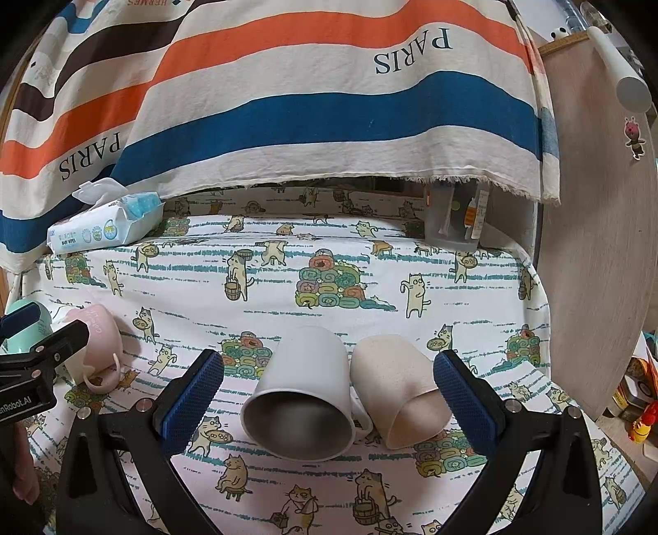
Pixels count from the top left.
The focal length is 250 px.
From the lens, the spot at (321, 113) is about 25.0 cm away.
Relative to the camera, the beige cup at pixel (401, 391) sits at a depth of 17.1 cm.
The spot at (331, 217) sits 36.3 cm from the camera.
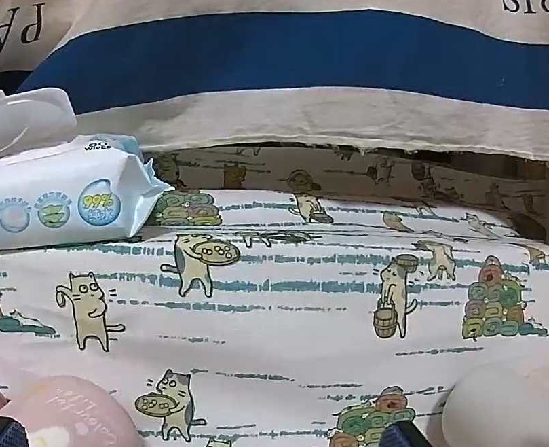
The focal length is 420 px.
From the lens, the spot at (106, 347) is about 23.1 cm away.
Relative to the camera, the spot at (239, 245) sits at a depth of 24.8 cm.
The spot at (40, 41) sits 26.4 cm from the camera.
